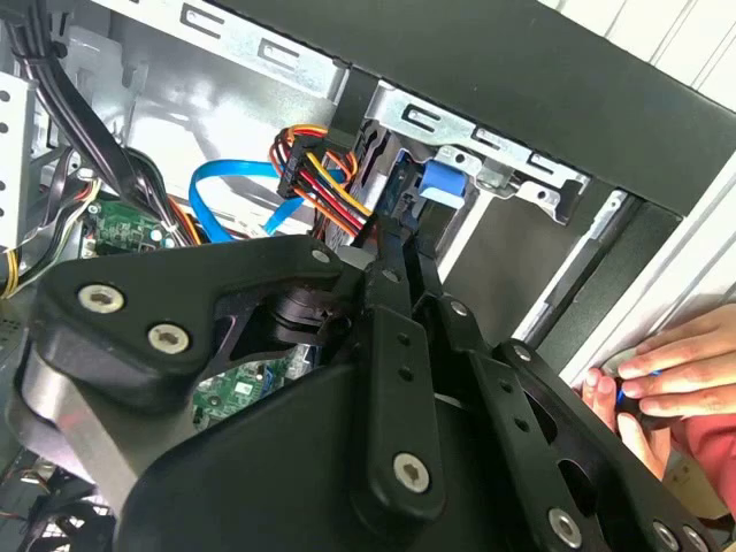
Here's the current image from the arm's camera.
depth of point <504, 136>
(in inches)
6 in
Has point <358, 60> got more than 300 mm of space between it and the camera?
no
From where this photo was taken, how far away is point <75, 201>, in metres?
0.29 m
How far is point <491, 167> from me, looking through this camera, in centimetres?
17 cm
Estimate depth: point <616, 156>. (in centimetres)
15 cm
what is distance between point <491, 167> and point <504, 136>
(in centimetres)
2 cm
